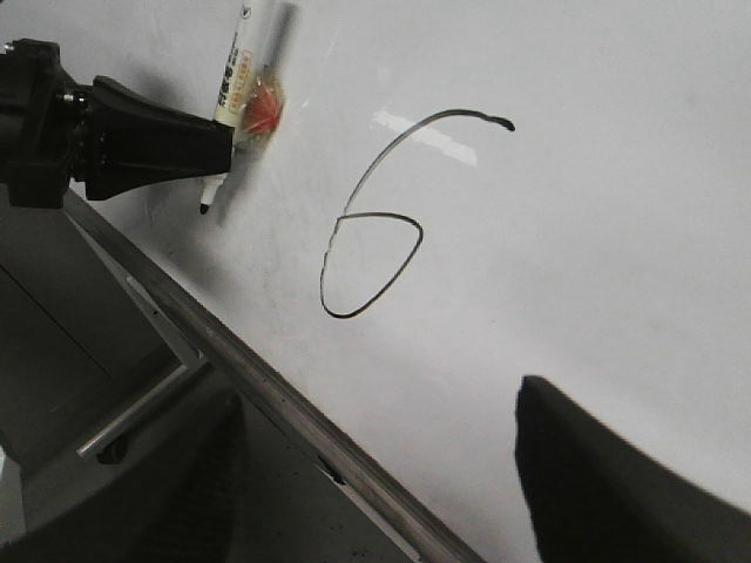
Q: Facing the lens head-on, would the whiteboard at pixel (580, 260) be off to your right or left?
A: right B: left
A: B: left
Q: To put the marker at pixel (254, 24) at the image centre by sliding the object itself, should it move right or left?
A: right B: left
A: A: right
